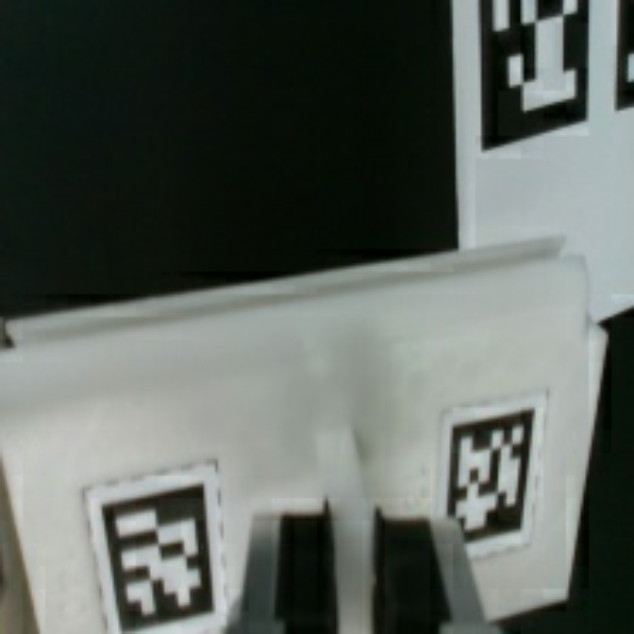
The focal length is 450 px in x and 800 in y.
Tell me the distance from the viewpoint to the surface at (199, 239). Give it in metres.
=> I'd estimate 0.148 metres.
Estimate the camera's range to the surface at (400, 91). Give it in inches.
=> Close to 6.3 inches.
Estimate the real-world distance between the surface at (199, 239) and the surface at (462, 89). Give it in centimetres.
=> Best guess: 9.9 centimetres.
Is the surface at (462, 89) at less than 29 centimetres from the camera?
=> yep
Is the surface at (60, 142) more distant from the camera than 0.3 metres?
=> nope
